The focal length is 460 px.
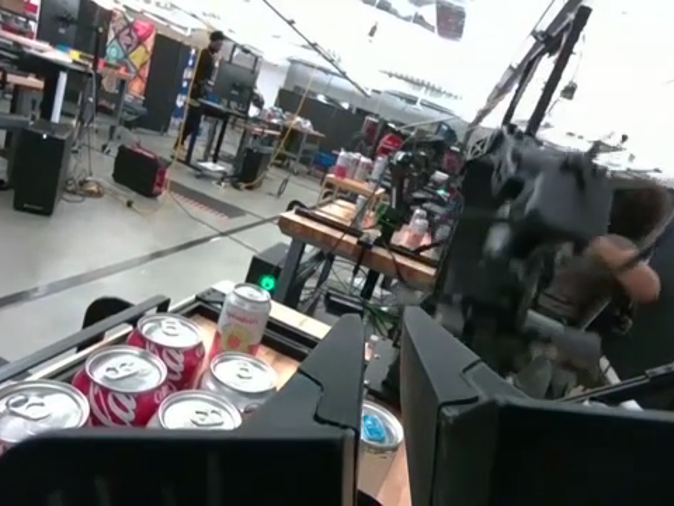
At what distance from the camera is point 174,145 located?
18.390 feet

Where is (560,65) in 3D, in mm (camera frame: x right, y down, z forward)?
(775, -650, 1596)

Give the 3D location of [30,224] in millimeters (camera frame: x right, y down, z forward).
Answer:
(-2110, -198, 3030)

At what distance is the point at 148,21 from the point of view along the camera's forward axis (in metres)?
5.116

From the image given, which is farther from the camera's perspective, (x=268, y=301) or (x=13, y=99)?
(x=13, y=99)

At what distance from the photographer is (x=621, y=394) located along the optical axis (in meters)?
0.650

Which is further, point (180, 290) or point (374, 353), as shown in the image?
point (180, 290)

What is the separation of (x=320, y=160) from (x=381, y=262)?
4.139 meters

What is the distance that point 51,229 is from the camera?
10.023ft

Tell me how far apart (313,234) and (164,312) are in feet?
4.681

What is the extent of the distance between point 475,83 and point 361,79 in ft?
4.162

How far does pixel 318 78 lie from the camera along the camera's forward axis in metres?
5.410

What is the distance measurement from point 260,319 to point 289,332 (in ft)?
0.636

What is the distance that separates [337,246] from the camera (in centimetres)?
180.5

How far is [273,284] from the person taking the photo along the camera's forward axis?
2300 mm

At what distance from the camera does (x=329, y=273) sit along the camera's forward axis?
2.935 metres
